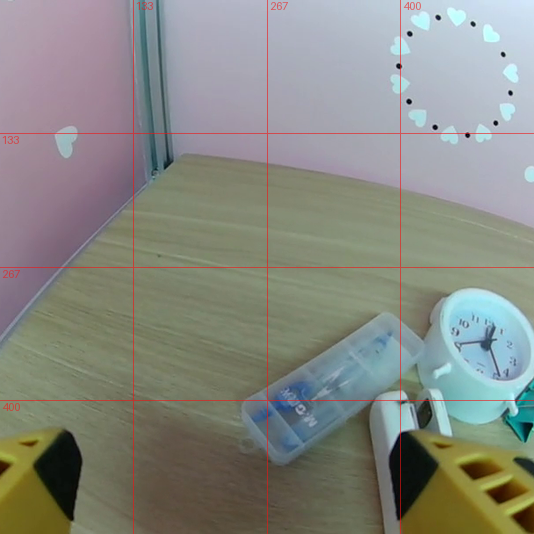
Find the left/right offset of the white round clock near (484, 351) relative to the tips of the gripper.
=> Right by 160 mm.
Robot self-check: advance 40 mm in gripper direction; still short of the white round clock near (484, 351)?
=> Yes.
